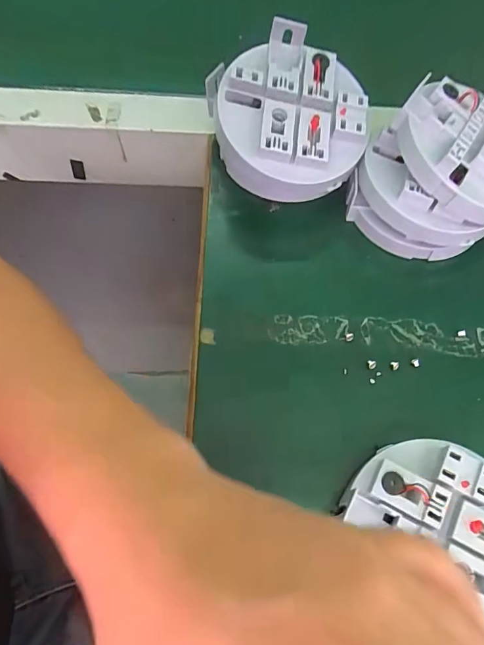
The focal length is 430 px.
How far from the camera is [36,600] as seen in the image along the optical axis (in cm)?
32.0

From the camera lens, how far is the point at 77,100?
14.74 inches

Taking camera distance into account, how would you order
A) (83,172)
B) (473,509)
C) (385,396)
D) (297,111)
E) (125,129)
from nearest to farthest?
(473,509)
(385,396)
(297,111)
(125,129)
(83,172)

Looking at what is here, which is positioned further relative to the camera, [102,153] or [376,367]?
[102,153]

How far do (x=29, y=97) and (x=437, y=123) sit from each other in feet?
1.020

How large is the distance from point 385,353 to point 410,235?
8.7 centimetres

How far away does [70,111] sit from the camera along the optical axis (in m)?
0.370

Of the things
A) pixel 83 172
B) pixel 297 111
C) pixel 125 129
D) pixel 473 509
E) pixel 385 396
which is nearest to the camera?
pixel 473 509

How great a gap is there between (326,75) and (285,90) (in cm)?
3.2

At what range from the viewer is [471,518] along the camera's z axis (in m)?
0.210

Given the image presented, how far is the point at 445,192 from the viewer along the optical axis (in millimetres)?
266

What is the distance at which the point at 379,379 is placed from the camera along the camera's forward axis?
267mm

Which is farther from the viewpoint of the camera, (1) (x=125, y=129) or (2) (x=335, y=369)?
(1) (x=125, y=129)

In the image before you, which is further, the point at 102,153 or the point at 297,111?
the point at 102,153

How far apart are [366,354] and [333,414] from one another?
44 millimetres

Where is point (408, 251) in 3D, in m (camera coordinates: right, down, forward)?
(0.120, -0.049, 0.304)

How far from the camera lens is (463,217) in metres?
0.278

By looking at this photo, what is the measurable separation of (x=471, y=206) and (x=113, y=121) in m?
0.274

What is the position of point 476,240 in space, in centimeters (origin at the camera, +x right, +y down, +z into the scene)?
(16.2, -5.6, 29.1)

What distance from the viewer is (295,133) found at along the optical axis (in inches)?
11.38

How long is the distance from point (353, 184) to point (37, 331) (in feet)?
0.731

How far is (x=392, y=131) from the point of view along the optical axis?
0.296m

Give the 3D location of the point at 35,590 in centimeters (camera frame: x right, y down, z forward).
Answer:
(-15.2, 20.1, 32.2)
